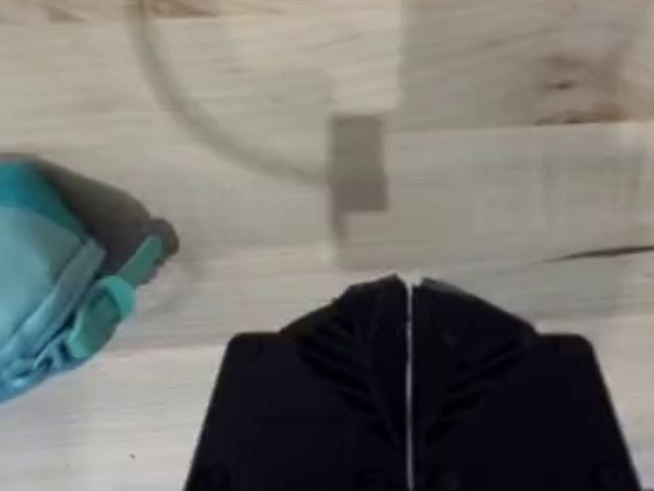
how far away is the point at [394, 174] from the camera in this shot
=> Close to 259mm.
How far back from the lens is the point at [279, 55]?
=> 239mm or so.
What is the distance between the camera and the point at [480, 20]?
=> The point at [480, 20] sits about 231mm away.
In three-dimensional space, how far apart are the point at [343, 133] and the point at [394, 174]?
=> About 26mm, straight-line.
